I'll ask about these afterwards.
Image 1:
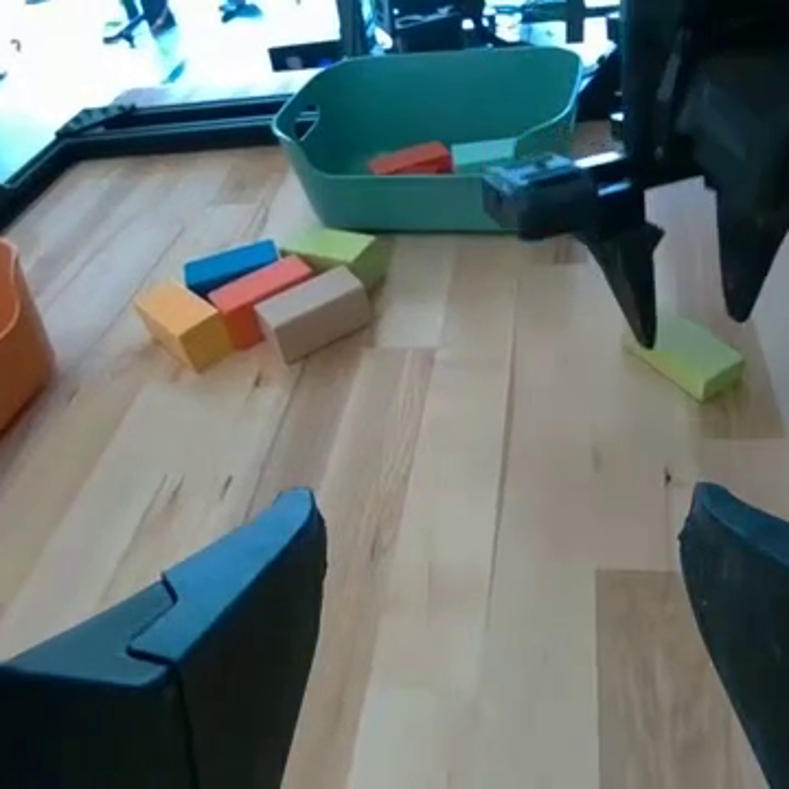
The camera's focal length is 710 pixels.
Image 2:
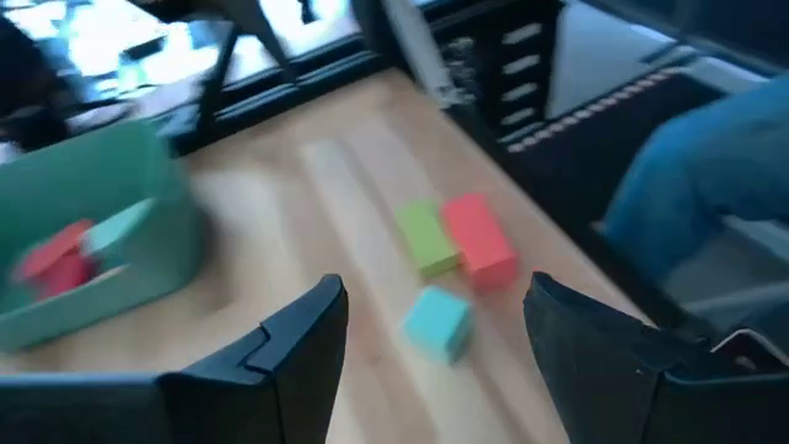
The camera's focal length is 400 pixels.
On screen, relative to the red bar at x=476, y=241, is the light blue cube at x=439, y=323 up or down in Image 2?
down
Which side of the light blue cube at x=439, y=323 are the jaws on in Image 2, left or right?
left
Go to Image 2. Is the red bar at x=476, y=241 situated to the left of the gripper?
no
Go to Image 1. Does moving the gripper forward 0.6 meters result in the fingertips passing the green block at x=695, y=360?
yes
